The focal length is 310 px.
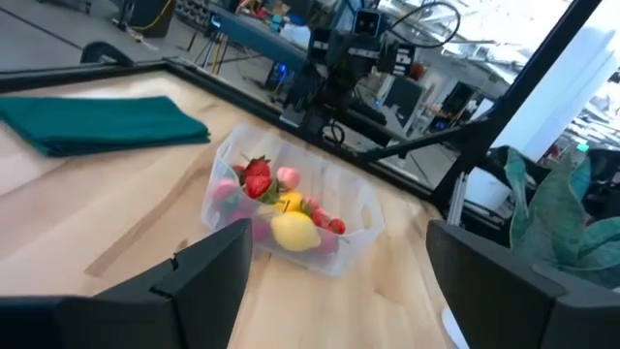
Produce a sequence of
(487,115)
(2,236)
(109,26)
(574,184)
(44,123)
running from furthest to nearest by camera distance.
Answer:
(109,26), (487,115), (44,123), (574,184), (2,236)

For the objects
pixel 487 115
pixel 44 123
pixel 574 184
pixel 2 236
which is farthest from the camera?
pixel 487 115

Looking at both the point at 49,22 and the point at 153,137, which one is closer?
the point at 153,137

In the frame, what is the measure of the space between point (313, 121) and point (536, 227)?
537 millimetres

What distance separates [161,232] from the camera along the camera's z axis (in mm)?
301

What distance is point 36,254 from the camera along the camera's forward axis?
22.7 centimetres

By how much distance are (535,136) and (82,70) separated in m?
3.557

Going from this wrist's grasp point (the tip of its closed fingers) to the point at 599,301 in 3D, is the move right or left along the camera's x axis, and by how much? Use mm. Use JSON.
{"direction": "right", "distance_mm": 41}

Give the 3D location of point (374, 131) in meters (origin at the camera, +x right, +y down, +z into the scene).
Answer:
(0.203, -0.153, 1.031)

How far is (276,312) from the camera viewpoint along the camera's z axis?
28.7cm

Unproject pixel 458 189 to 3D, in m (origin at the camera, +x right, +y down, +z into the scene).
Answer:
(0.352, 0.028, 0.752)

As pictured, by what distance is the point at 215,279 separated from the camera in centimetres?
7.5

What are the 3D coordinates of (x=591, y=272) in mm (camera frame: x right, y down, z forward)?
(267, 91, 297)

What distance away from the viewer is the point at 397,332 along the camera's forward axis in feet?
1.099

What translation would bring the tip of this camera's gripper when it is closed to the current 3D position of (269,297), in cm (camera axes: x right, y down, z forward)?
(-5.1, 9.5, 18.9)

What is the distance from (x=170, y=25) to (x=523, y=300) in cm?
453.5

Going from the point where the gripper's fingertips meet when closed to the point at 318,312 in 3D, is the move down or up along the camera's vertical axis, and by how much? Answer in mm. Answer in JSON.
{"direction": "down", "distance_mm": 114}

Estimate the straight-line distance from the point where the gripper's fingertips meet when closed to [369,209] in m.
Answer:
0.360

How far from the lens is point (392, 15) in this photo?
0.528 m

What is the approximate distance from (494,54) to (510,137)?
1.051 meters

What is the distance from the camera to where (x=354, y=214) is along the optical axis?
438mm

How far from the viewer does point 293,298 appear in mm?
311

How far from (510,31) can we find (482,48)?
293 millimetres

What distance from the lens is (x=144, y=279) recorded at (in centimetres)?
6.4

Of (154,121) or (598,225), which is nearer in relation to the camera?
(598,225)

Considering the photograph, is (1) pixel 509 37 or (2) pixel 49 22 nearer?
(2) pixel 49 22

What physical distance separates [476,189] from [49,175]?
0.860 metres
